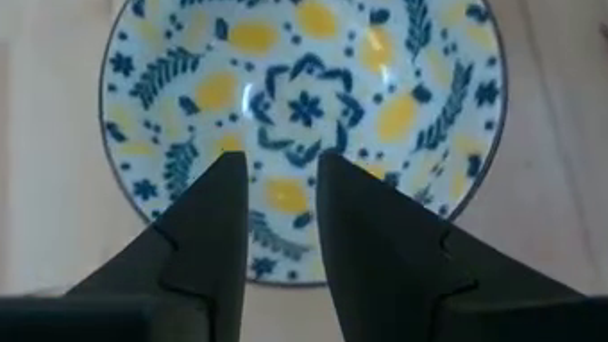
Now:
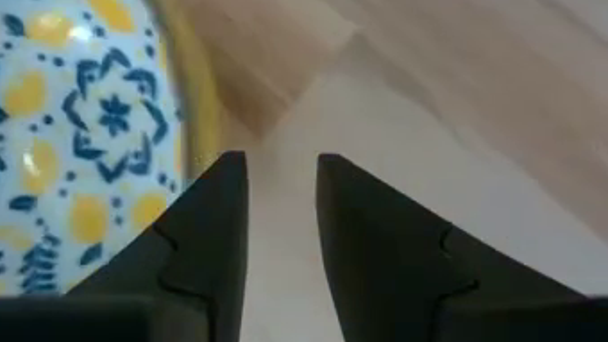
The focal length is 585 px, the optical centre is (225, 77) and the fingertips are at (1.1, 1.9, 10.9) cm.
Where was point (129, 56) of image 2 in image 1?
[324, 59]
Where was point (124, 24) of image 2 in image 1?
[326, 31]
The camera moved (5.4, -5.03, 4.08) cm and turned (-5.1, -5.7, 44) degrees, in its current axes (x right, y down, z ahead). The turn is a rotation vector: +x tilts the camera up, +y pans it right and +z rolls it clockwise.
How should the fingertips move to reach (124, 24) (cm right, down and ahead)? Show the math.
Match in image 1: (326, 31)
Lens distortion: small
With the camera's turn undone = (326, 31) rotated by (5.1, 5.7, -44) degrees = (301, -99)
Parallax in x = 301 - 124 = 177 px
Pixels from centre = 301 - 225 = 76 px
Depth = (focal length * move right - pixels from centre * move ahead) / parallax = (585 * 5.4 - 76 * 4.08) / 177 = (3159 - 310.08) / 177 = 2848.92 / 177 = 16.1 cm
Right of the camera = (x - centre x) * depth / focal length = (124 - 225) * 16.1 / 585 = -2.8 cm
Down from the camera = (y - centre y) * depth / focal length = (24 - 77) * 16.1 / 585 = -1.5 cm
Offset = (right, down, depth) - fingertips = (-2.8, -1.5, 16.1) - (1.1, 1.9, 10.9) = (-3.9, -3.4, 5.2) cm
Between the fingers? no
